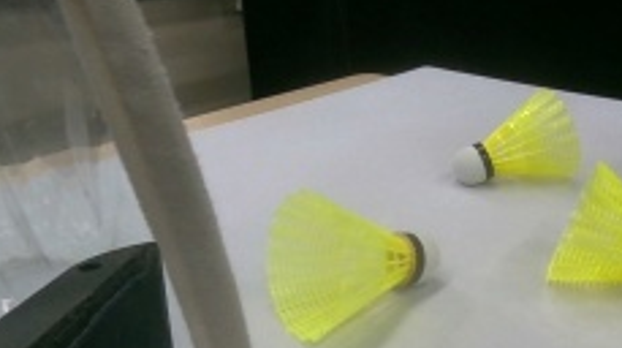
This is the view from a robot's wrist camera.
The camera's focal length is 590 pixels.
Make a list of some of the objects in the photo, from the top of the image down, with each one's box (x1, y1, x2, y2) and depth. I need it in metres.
yellow shuttlecock: [451, 90, 581, 185], 0.400 m
yellow shuttlecock: [266, 190, 437, 343], 0.262 m

